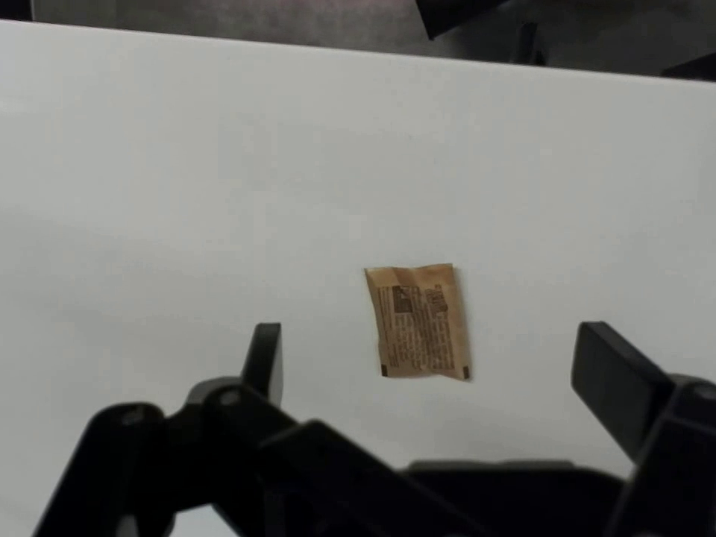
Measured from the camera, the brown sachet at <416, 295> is 282 millimetres away.
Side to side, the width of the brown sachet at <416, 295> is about 47 millimetres.
